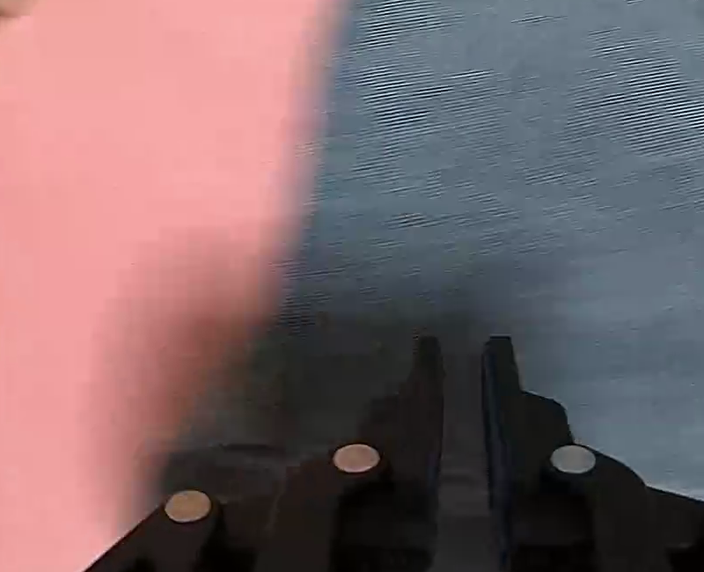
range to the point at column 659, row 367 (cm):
10
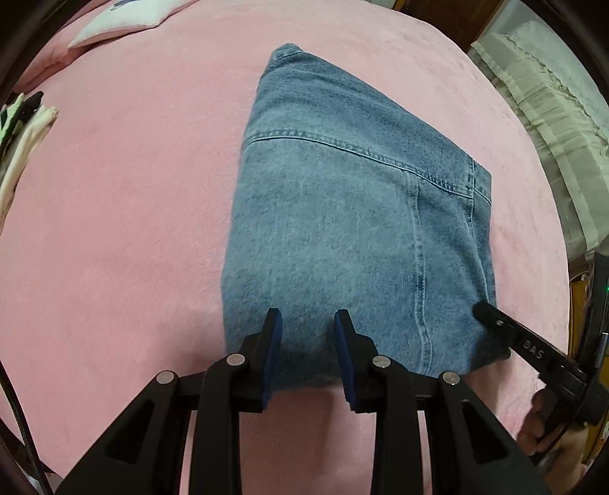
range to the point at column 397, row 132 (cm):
20
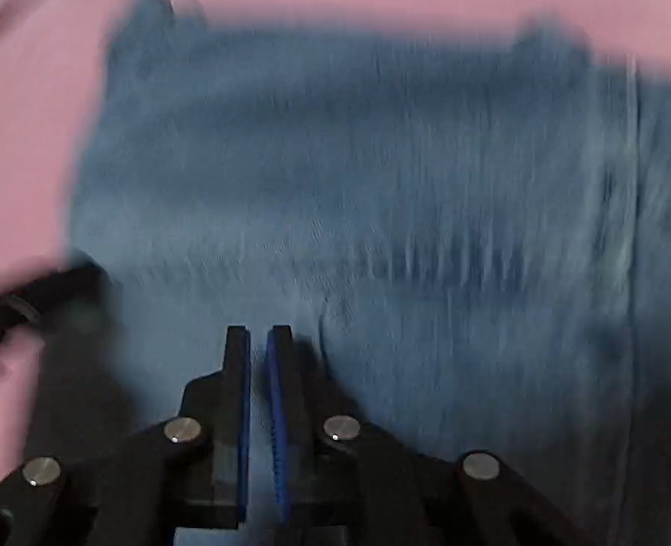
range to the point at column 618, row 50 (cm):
12
